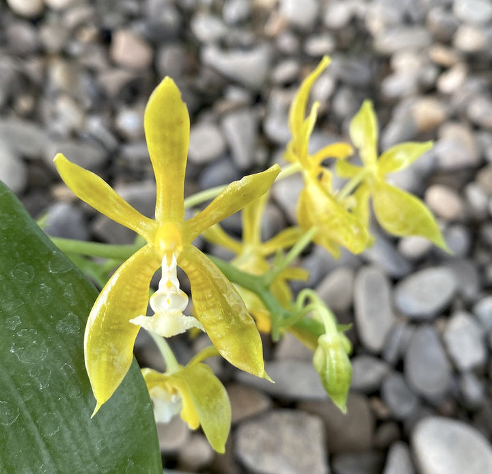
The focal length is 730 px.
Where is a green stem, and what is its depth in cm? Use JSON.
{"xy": [96, 248], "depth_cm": 12.7}
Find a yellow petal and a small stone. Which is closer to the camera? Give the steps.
Yellow petal: pixel (117, 323), depth ≈ 11.4 cm
Small stone: pixel (285, 379), depth ≈ 22.3 cm
Depths: 11.4 < 22.3
Closer: yellow petal
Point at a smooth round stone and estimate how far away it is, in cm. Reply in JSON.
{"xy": [372, 308], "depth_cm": 23.7}
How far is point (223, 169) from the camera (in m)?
0.27
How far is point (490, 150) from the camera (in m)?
0.27
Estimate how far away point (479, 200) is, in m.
0.26
